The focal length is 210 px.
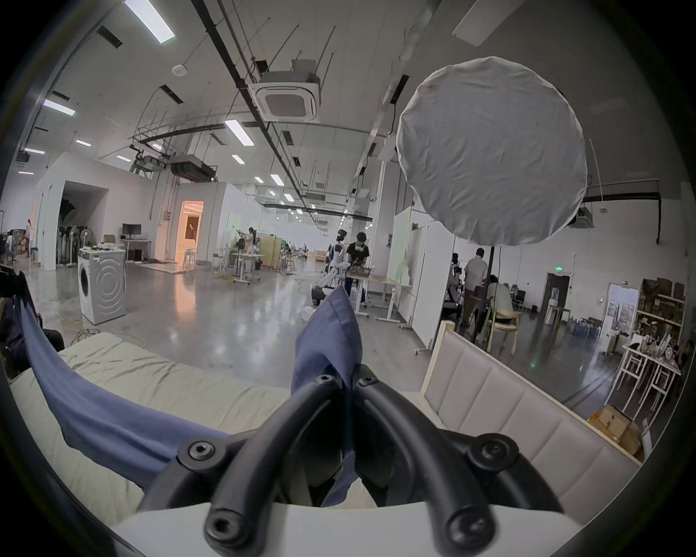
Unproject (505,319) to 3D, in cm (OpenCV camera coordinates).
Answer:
(250.2, 65.2, 261.8)

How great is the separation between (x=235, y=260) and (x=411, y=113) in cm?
654.4

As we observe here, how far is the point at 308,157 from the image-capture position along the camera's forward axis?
6.628 meters

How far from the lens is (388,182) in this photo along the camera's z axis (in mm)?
5591

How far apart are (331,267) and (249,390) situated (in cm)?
337.8

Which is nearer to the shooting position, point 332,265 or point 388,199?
point 332,265

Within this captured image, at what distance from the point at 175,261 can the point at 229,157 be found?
4.163 meters

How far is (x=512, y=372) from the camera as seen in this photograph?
18.19 inches

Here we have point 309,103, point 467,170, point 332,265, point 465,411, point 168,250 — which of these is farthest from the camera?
point 168,250

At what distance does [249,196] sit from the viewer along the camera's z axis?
6.561 meters

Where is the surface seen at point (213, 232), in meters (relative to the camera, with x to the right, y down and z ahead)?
(-4.455, -1.508, 5.756)

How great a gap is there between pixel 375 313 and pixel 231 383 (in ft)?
11.498

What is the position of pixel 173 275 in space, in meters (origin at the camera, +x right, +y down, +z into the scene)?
(-4.689, -0.098, 4.206)

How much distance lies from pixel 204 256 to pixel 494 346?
8.108m

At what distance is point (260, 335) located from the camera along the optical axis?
235.9cm

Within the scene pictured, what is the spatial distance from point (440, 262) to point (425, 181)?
1.938 meters

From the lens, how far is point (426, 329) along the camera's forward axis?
8.716ft

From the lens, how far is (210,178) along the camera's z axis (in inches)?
217.92

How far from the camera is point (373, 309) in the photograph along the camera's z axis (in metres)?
4.384

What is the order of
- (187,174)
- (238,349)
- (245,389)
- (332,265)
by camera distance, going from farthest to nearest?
(187,174) → (332,265) → (238,349) → (245,389)

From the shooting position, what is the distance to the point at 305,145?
6.054 meters

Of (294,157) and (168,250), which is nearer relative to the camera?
(168,250)

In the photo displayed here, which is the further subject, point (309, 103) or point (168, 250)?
point (168, 250)
